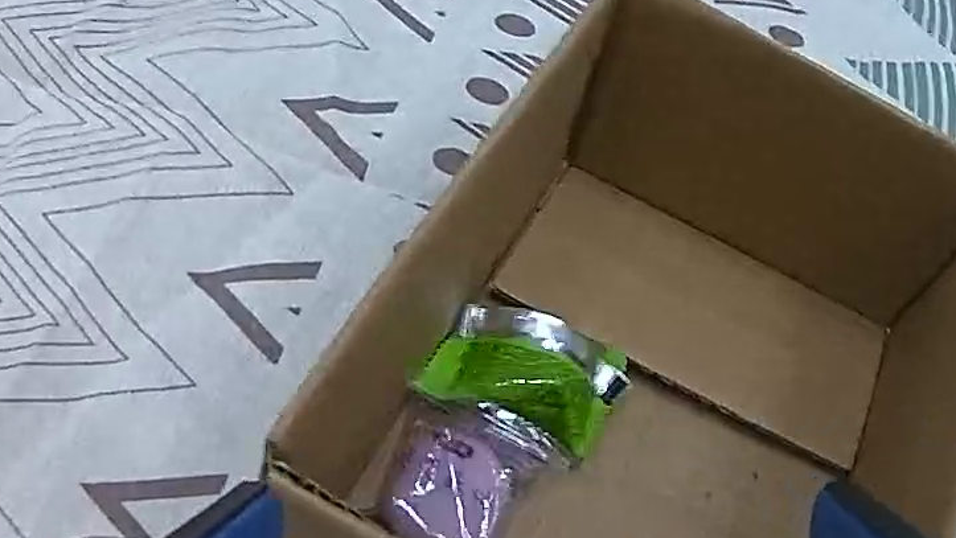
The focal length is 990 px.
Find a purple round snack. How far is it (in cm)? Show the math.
Position in the image: (463, 467)
Edges: (403, 446), (509, 506)
Apparent span = sqrt((509 - 403)^2 + (506 - 446)^2) = 122 px
Actual span: about 3.5 cm
Distance = focal length * actual span / apparent span = 990 * 3.5 / 122 = 28.4 cm
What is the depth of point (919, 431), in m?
0.28
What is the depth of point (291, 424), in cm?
20.2
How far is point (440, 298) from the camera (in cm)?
28.5
